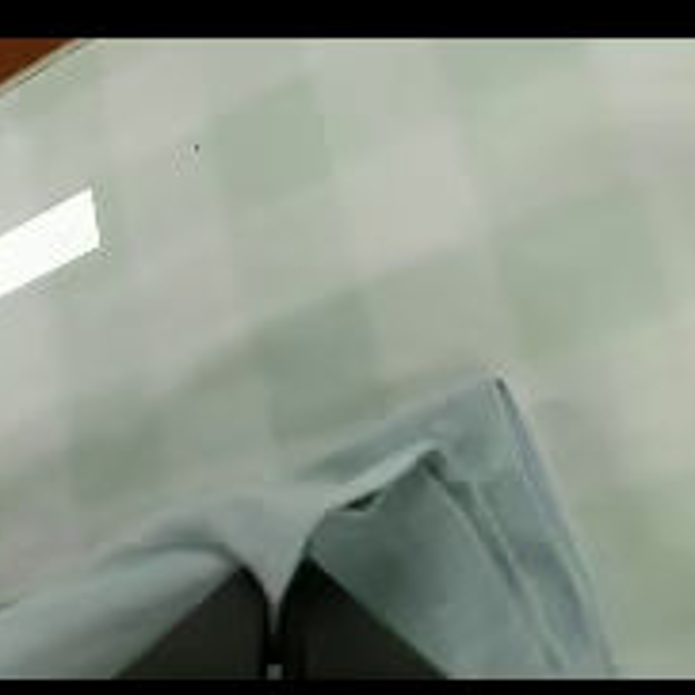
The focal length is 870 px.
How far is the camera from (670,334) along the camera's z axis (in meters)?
0.227

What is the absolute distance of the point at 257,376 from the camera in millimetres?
268

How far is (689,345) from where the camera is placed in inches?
8.83

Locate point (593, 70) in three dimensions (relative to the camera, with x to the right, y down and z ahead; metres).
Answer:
(0.066, -0.074, 0.249)

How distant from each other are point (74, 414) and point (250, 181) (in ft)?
0.324

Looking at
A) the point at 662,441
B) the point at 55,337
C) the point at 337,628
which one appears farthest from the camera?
the point at 55,337

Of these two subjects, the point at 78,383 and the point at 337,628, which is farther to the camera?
the point at 78,383

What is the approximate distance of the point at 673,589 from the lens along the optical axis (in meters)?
0.210

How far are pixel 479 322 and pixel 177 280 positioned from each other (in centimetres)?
10.4

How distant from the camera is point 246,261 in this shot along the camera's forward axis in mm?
283

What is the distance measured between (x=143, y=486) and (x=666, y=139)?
18.0 centimetres

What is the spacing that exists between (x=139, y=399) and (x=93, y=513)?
41 millimetres

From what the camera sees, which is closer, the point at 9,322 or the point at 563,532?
the point at 563,532

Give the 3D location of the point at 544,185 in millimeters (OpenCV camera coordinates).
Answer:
(53, -44, 246)

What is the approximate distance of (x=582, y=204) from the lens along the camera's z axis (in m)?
0.241

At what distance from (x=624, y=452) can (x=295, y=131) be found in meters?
0.143

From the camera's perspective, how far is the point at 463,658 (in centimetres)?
22.3

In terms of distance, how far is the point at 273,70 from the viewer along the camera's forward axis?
295 mm

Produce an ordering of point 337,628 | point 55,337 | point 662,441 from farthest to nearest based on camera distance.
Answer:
point 55,337
point 662,441
point 337,628

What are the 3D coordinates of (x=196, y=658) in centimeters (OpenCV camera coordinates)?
(-2.4, 4.9, 13.3)

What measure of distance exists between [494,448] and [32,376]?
16.8 cm

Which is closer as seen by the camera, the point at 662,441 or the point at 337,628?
the point at 337,628

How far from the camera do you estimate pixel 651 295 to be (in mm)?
231
